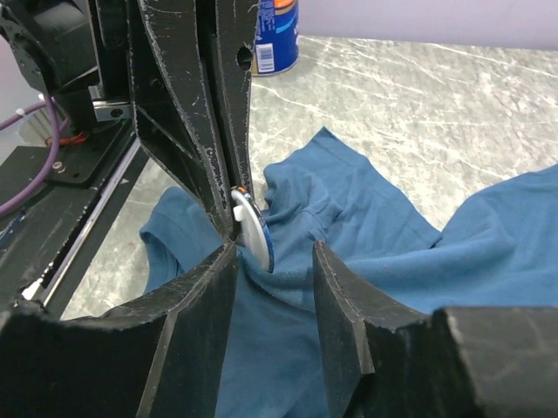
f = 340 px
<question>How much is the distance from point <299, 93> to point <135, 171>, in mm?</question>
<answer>I get 228 millimeters.</answer>
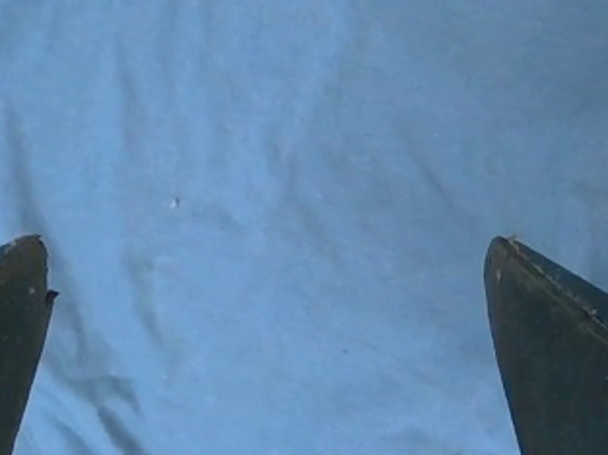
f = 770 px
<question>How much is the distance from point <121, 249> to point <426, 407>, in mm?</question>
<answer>I get 133 millimeters.</answer>
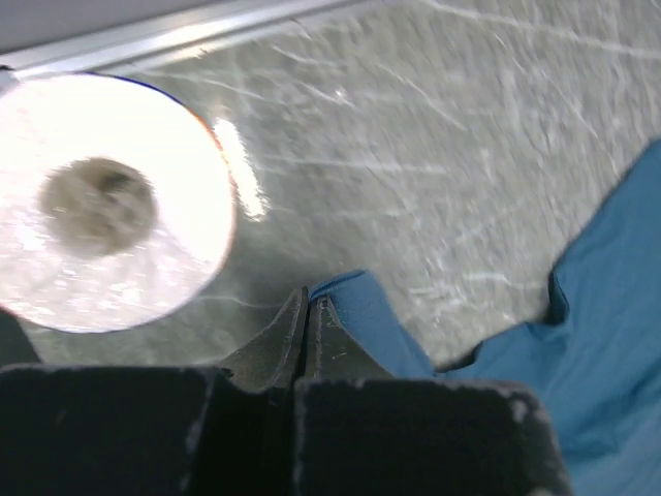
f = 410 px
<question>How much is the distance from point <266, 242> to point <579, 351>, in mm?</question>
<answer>I get 333 millimeters.</answer>
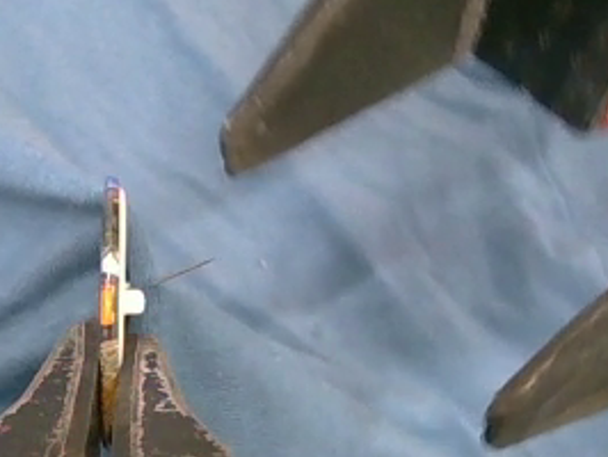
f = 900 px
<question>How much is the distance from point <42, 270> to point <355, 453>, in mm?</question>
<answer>I get 114 millimeters.</answer>
